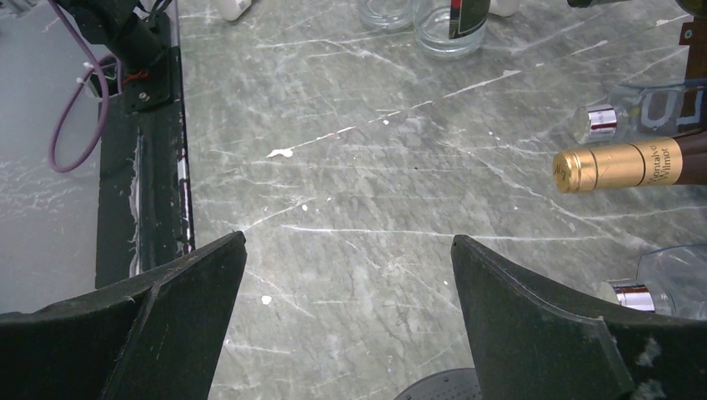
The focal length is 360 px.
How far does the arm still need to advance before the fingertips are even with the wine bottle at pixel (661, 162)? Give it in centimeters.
Roughly 7.1 cm ahead of the tips.
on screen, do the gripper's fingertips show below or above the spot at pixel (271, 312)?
The gripper's fingertips appear above the spot at pixel (271, 312) in the picture.
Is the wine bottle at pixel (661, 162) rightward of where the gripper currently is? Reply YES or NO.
YES
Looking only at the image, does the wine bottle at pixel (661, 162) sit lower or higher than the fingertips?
The wine bottle at pixel (661, 162) is higher in the image.
